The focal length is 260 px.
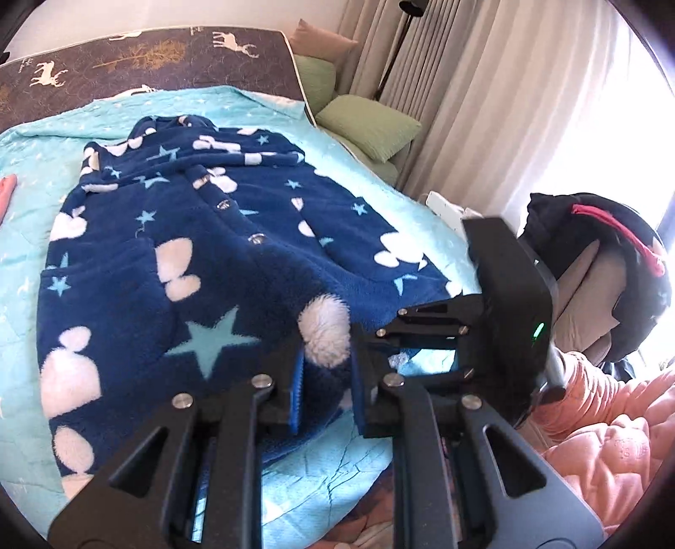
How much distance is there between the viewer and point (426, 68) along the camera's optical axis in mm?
909

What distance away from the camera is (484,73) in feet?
2.40

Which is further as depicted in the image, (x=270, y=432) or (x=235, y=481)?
(x=270, y=432)

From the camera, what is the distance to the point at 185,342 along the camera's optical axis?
0.456 ft

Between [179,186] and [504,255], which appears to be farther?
[179,186]

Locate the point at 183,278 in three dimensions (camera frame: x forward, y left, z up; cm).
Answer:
(17.1, 10.6, -0.6)

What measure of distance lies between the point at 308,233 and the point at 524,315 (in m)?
0.21

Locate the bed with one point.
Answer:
(25, 178)

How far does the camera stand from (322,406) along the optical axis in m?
0.11

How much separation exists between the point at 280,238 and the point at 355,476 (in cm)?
21.4

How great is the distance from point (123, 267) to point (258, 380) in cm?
16.3

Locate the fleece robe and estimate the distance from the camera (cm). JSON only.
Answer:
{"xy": [220, 237], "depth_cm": 20.2}

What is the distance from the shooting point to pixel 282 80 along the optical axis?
941 mm

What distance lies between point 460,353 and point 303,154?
0.39 metres

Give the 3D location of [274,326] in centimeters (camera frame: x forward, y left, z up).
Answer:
(15.2, 3.2, -3.4)

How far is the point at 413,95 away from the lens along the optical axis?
1027 mm

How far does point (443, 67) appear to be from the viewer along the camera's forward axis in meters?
0.84

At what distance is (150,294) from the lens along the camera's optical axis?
15.1cm

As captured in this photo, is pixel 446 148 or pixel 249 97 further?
pixel 446 148
